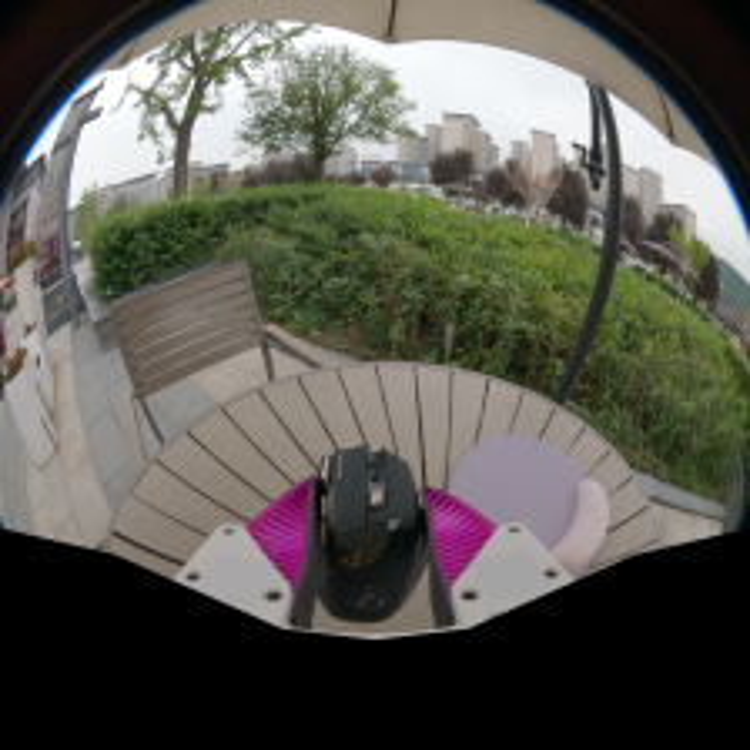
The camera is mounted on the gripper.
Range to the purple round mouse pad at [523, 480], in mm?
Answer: Approx. 347 mm.
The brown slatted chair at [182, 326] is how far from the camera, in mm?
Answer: Approx. 733 mm.
